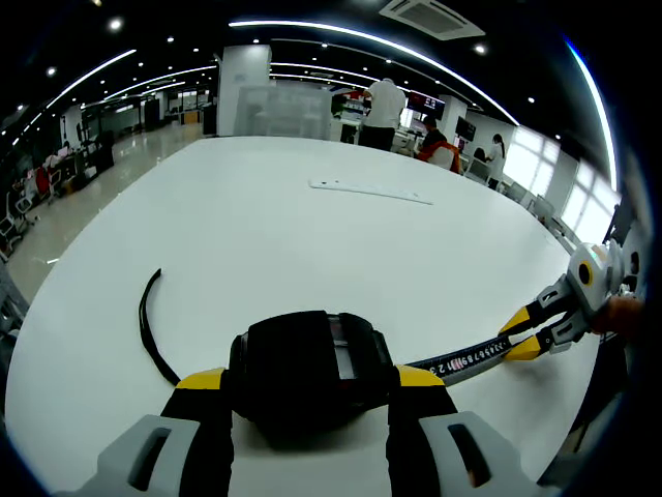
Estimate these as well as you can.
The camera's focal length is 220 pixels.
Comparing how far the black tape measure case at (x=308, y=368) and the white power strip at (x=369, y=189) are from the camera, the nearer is the black tape measure case.
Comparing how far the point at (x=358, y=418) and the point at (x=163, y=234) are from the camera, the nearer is the point at (x=358, y=418).
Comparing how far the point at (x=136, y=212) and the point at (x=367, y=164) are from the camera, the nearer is the point at (x=136, y=212).
